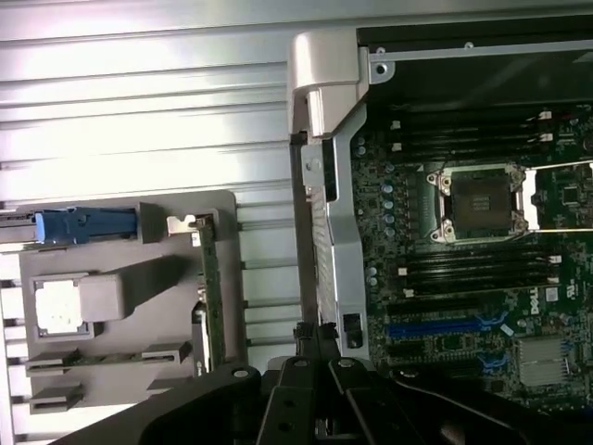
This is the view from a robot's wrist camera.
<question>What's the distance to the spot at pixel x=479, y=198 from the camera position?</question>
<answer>approx. 35.2 cm</answer>
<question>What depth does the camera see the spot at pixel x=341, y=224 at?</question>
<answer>approx. 21.2 cm</answer>
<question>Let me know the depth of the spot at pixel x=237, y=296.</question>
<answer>approx. 36.9 cm</answer>
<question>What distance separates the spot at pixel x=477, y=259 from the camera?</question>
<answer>approx. 35.3 cm</answer>
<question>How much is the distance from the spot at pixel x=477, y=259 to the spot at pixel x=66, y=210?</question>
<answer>approx. 34.8 cm</answer>
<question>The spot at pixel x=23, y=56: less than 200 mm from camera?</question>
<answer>no</answer>
